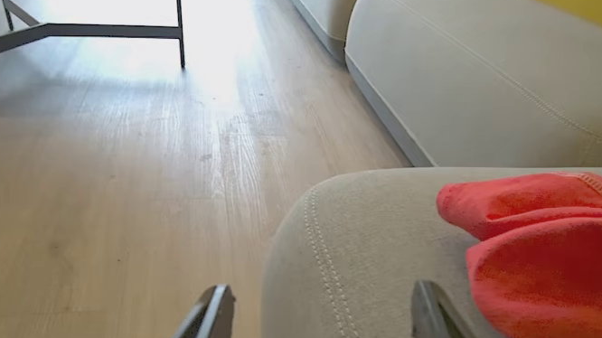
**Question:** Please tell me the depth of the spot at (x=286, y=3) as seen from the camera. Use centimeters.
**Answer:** 235.2 centimeters or so.

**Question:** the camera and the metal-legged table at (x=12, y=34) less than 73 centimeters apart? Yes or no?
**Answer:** no

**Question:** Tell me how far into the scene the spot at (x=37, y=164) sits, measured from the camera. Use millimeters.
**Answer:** 980 millimeters or so.

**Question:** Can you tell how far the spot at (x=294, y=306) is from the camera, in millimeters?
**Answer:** The spot at (x=294, y=306) sits about 325 millimeters away.

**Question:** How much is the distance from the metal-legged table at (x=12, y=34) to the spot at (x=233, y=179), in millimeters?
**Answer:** Straight line: 823 millimeters.

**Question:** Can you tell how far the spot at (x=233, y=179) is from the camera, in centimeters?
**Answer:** Depth: 99.3 centimeters.

